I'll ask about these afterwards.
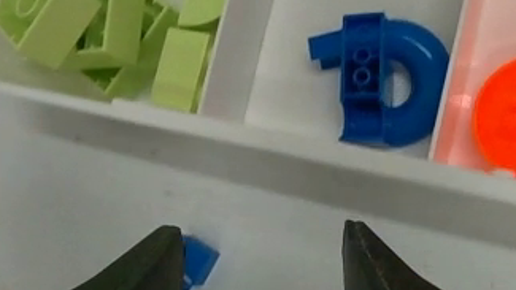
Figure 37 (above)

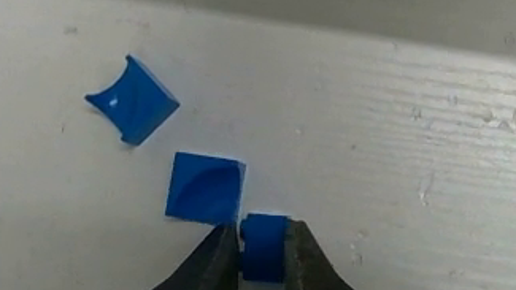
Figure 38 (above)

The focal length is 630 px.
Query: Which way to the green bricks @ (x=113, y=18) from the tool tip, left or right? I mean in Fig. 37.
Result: Left, I think.
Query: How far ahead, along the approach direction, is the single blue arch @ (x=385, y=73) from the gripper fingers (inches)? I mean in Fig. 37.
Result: About 3.5 in, forward only.
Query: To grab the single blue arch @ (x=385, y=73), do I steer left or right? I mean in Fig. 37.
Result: Right, judging by the image.
